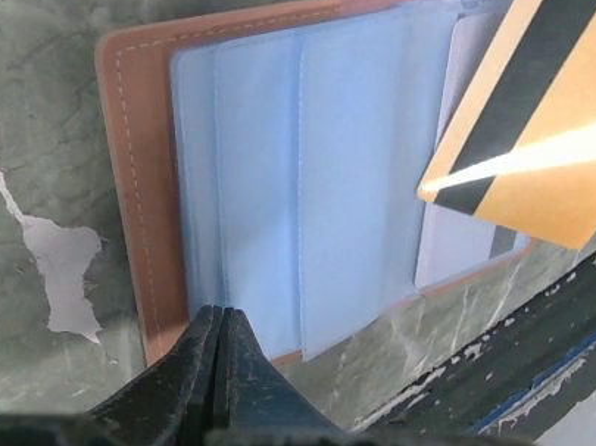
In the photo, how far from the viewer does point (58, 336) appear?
0.137 meters

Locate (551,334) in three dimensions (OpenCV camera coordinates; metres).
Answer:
(0.122, 0.055, 0.288)

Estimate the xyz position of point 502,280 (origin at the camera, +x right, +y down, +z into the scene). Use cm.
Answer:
(8.3, 2.4, 24.3)

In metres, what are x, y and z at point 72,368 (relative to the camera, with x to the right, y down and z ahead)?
(-0.058, 0.038, 0.143)

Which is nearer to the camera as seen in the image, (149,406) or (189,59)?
(149,406)

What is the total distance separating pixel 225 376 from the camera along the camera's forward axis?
0.316 feet

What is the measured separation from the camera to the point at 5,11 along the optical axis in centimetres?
10.3

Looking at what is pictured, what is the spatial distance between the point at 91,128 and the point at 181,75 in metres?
0.023

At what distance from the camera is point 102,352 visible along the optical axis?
146 millimetres

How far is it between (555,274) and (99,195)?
0.212 metres

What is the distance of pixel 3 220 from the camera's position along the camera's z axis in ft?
0.386

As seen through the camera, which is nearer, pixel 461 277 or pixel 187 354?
pixel 187 354

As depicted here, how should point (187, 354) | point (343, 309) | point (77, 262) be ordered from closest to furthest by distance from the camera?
point (187, 354)
point (77, 262)
point (343, 309)

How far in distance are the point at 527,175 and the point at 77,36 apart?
0.408 feet

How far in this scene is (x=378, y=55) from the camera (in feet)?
0.482

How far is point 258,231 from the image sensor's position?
14.8 centimetres

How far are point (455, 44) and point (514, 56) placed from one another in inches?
0.62

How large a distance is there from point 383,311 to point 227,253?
7.5cm

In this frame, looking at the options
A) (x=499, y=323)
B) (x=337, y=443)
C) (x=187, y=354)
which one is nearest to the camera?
(x=337, y=443)

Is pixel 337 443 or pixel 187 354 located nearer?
pixel 337 443

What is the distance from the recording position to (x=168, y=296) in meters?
0.145

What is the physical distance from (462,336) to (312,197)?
12.4 cm

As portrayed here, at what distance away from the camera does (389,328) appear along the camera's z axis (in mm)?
213
